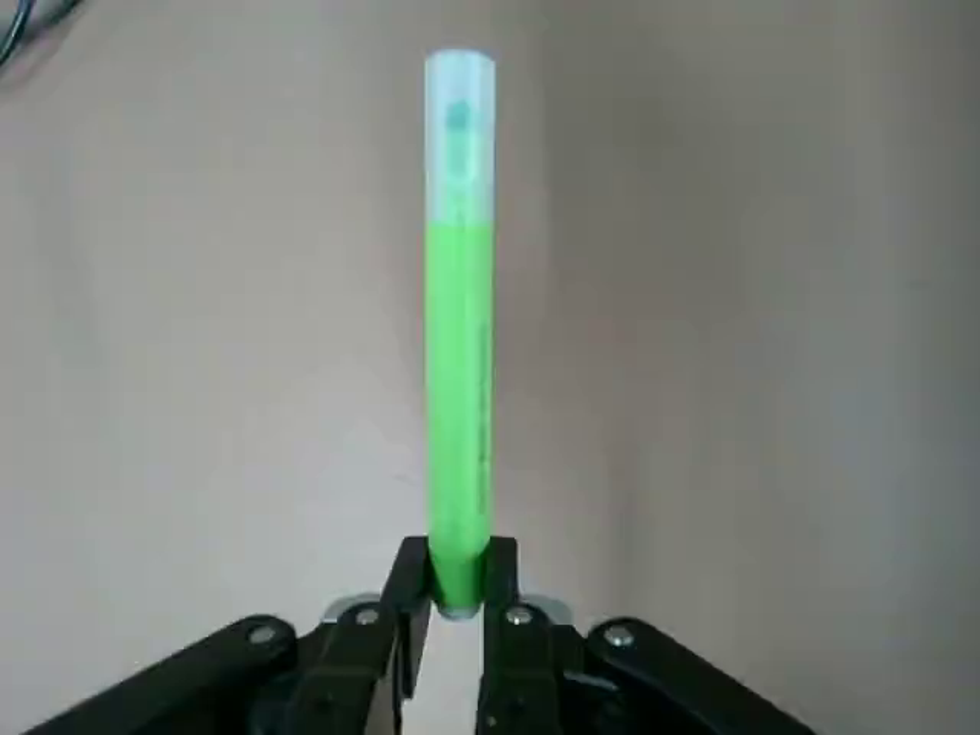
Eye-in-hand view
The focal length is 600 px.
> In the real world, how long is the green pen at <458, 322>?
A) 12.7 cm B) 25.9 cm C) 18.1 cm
A
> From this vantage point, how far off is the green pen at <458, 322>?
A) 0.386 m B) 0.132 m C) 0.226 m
B
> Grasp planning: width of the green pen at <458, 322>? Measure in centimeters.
1.6 cm
